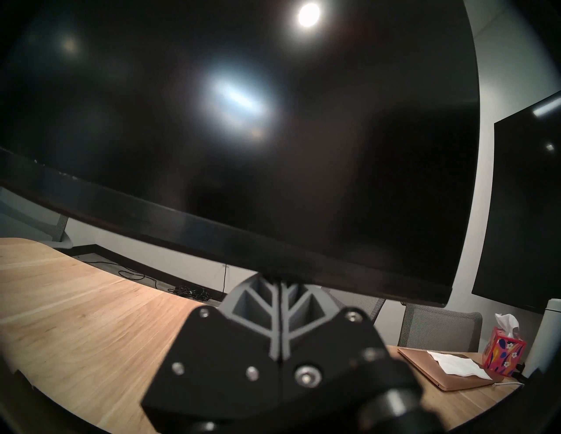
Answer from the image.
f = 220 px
The distance from the camera to pixel (442, 174) is 12.5 cm.
Pixel (459, 222) is at a depth of 12.9 cm.
The picture puts pixel (461, 72) at a depth of 12.7 cm.
Taking depth into account, pixel (278, 46) and pixel (121, 217) are 10.0 cm apart.
Relative to the camera, pixel (278, 46) sits at a depth of 9.1 cm.
